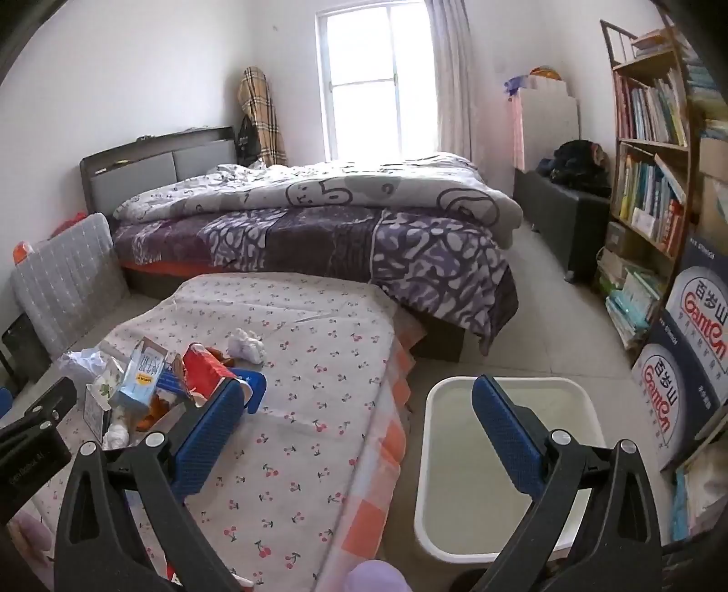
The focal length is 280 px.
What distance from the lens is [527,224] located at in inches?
65.96

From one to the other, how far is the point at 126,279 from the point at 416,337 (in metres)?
1.541

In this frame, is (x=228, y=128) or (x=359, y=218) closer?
(x=359, y=218)

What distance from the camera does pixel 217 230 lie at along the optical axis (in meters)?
0.735

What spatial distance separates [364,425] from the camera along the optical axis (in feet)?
0.909

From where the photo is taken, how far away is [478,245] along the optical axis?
51.5 cm

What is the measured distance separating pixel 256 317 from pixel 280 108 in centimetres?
286.7

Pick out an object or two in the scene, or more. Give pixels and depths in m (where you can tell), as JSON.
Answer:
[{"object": "crumpled white tissue", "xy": [245, 345], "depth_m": 0.367}, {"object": "bookshelf", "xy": [650, 150]}, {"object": "white bin", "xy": [587, 405], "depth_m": 0.251}]

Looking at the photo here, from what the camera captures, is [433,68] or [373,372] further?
[433,68]

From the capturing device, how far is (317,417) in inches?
11.62

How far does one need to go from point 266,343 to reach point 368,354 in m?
0.157

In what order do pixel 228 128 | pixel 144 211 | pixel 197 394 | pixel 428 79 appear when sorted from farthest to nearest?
pixel 228 128 → pixel 428 79 → pixel 144 211 → pixel 197 394

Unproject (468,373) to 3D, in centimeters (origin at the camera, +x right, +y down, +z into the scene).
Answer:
(28.3, 18.4, 66.9)

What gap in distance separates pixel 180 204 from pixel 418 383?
3.864 ft

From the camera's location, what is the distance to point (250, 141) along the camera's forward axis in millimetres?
2177

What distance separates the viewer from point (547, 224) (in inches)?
48.65

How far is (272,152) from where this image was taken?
248.6 cm

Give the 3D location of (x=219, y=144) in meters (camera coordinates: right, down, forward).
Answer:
(-1.224, -1.389, 1.972)
